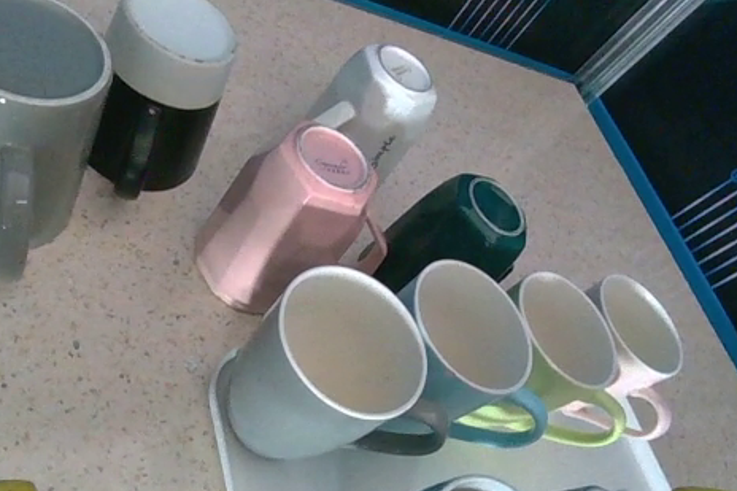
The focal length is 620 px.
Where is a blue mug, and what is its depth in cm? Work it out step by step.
Location: (477, 339)
Edges: (451, 259), (495, 445)
Apparent size = √((495 - 451)² + (445 - 259)²) = 191 px
Real size ≈ 11.5 cm
Distance = focal length × real size / apparent size = 620 × 11.5 / 191 = 37.3 cm
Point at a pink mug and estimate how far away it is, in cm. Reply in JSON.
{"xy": [289, 213], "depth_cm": 33.4}
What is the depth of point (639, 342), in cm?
45.4
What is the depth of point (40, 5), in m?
0.288
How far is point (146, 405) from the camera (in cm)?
33.5
